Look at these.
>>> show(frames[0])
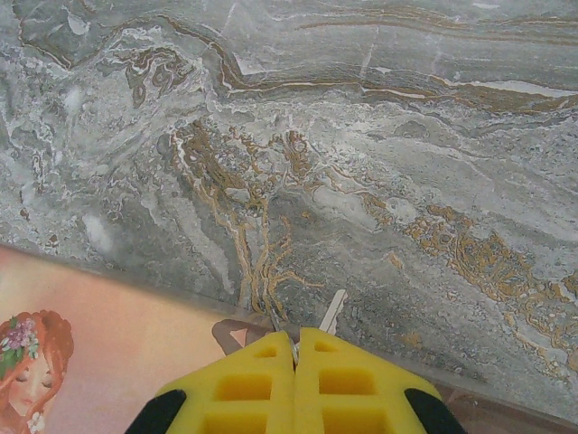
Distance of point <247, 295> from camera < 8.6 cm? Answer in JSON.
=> {"result": false}
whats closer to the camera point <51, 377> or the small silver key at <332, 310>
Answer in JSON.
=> {"result": "point <51, 377>"}
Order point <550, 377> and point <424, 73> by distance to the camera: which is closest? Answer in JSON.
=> {"result": "point <550, 377>"}
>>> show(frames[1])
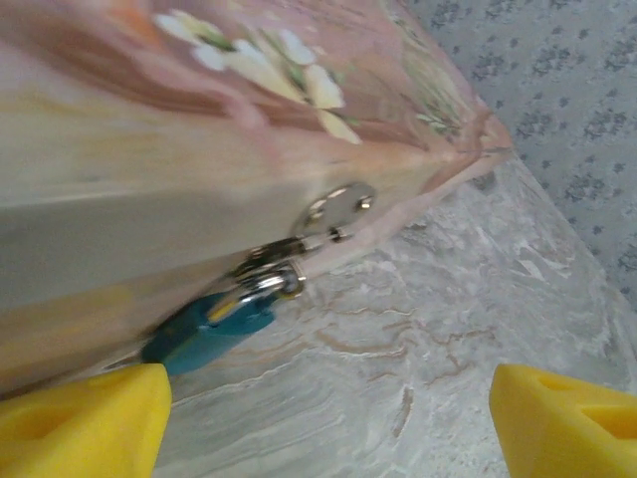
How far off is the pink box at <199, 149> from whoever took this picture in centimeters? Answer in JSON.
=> {"result_cm": 4.9}
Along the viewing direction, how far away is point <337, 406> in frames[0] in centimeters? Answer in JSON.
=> {"result_cm": 5.9}
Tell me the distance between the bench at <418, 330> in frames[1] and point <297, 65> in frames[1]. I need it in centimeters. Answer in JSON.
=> {"result_cm": 15.3}
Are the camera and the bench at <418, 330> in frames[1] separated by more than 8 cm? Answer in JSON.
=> {"result": true}
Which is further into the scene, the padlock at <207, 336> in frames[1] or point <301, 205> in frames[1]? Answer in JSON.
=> {"result": "padlock at <207, 336> in frames[1]"}
